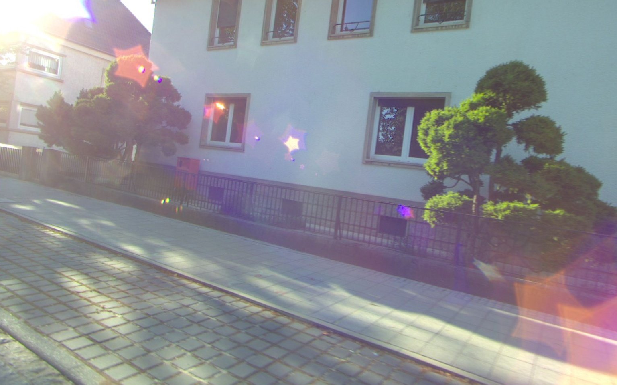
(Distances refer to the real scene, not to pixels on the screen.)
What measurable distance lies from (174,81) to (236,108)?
2314 millimetres

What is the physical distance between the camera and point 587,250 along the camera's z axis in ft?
16.7

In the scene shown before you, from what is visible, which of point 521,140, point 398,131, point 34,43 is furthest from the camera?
point 34,43

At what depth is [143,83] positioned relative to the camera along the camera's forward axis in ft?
38.9

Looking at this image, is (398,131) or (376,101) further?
(398,131)

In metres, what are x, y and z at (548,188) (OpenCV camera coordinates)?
(3.39, -0.05, 5.41)

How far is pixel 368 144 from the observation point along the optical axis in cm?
986

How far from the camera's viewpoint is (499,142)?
5.74 m

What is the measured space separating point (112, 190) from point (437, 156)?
11.0m

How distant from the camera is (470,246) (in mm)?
6735

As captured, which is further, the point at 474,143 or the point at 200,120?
the point at 200,120

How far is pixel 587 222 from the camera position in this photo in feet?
17.3

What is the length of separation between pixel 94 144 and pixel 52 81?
15.2 m

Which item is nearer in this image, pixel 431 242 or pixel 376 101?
pixel 431 242

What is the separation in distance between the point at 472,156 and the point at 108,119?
969cm

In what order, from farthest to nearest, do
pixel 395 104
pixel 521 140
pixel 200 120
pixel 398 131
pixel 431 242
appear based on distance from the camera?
pixel 398 131
pixel 200 120
pixel 395 104
pixel 431 242
pixel 521 140

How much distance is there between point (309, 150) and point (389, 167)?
8.06ft

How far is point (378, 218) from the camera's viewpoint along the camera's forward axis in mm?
9623

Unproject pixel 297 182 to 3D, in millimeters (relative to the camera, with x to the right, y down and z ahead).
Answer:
(-288, -275, 11095)

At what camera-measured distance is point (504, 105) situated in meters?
6.23

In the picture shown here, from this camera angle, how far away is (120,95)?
1133cm

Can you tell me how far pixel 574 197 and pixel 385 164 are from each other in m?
4.45

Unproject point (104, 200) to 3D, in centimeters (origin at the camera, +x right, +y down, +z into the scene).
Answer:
(-545, 19, 1095)
